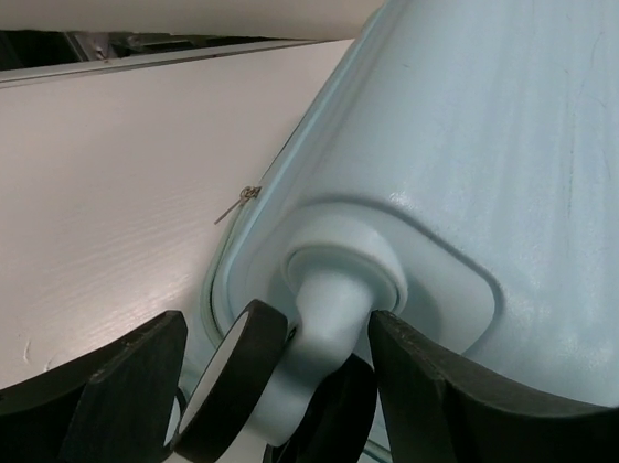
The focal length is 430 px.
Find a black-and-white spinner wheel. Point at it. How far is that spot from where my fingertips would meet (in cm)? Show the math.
Where the fingertips would meet: pixel (275, 317), depth ≈ 14.9 cm
Black-and-white spinner wheel: pixel (234, 380), depth ≈ 12.3 cm
Forward = object depth − fingertip depth = 12.3 − 14.9 = -2.6 cm
Right of the fingertips ≈ -1.1 cm
Down from the fingertips ≈ 1.5 cm
Total distance = √(forward² + right² + down²) = √((-2.6)² + (-1.1)² + 1.5²) = 3.2 cm
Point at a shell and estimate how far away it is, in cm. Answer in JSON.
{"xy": [488, 143], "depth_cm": 17.3}
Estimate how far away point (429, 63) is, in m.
0.184
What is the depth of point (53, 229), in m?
0.328
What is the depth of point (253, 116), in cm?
47.1
